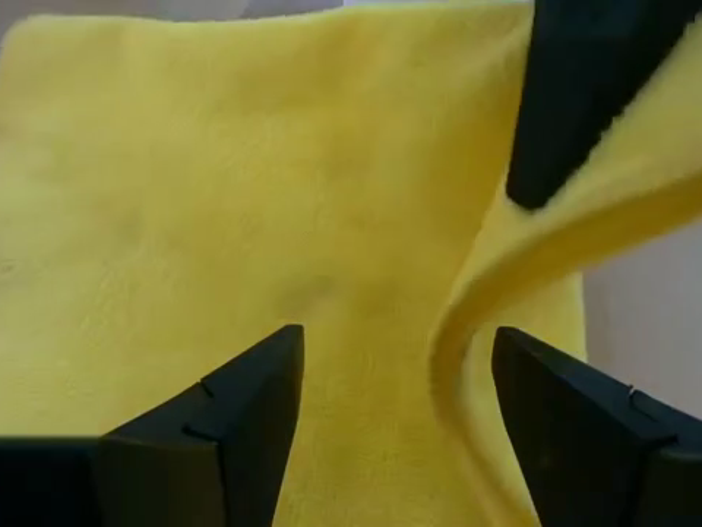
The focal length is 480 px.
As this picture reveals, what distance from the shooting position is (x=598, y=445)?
2.58 inches

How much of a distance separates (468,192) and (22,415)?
0.159m

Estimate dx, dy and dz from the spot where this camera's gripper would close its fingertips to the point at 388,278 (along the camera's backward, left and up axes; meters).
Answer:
(-0.059, -0.001, 0.015)

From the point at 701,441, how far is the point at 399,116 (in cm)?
15.0

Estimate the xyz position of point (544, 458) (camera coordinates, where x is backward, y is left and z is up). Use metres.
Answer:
(-0.081, -0.034, -0.034)

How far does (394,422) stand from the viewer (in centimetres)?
14.5

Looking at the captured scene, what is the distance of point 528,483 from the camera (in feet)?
0.286

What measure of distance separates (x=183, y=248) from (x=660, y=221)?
0.146m

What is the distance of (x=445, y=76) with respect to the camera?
0.575ft

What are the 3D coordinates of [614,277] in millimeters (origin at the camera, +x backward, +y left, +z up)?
(-184, -104, -6)

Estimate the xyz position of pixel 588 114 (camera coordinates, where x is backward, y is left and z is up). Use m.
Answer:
(-0.097, -0.049, 0.031)

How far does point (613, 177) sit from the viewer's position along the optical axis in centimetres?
8.4

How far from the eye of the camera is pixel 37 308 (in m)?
0.155

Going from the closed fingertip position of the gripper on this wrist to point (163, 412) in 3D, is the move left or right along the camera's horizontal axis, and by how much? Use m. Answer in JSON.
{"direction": "left", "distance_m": 0.038}

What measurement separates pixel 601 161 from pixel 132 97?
0.186 m

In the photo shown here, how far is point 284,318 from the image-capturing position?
0.527 feet

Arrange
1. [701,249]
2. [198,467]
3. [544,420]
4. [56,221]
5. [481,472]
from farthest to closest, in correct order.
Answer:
1. [701,249]
2. [56,221]
3. [481,472]
4. [544,420]
5. [198,467]

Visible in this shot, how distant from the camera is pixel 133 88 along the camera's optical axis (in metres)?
0.202

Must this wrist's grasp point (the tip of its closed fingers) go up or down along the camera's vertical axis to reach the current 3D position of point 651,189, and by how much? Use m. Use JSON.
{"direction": "up", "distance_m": 0.033}

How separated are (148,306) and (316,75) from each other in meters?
0.112

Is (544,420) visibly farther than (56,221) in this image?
No

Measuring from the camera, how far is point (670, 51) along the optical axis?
9.3cm

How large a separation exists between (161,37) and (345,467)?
0.191 meters

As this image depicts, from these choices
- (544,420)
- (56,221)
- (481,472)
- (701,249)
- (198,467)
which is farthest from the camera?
(701,249)

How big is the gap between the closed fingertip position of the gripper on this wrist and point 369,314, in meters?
0.054

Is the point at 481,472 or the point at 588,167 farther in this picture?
the point at 481,472
